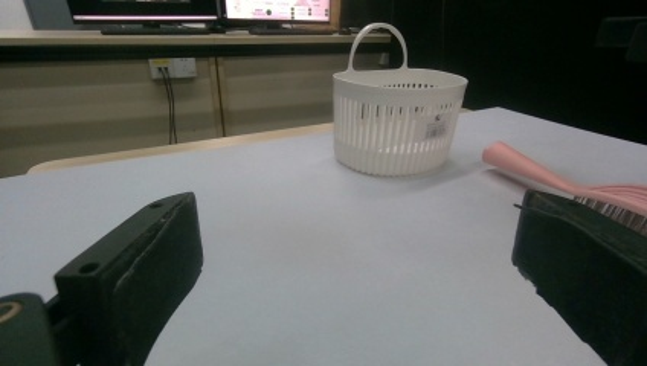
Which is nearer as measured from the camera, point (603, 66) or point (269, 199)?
point (269, 199)

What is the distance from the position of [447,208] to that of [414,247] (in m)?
0.078

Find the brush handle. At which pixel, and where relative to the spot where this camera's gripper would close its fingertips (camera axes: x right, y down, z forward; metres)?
(527, 166), offset (0.204, -0.024, 0.234)

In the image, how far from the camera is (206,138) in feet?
4.876

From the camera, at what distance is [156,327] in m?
0.067

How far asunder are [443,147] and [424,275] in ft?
0.622

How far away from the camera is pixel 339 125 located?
379mm

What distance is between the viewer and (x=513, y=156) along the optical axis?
36.1cm

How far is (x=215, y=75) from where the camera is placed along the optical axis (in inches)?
54.89

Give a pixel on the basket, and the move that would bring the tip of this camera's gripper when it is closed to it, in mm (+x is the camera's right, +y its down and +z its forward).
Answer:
[397,118], offset (65, -73, 224)

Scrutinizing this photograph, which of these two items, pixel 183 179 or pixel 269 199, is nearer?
pixel 269 199

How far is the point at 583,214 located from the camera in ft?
0.235

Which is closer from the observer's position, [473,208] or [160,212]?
[160,212]

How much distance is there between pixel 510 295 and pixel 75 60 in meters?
1.442

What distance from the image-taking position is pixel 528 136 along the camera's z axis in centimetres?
51.1

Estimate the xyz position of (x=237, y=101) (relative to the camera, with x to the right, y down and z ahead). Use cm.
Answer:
(-39.4, -36.9, 149.7)

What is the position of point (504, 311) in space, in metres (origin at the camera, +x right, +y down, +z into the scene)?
(0.114, 0.082, 0.208)

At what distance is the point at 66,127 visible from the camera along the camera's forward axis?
121.8 centimetres

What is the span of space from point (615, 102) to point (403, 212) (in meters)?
0.859
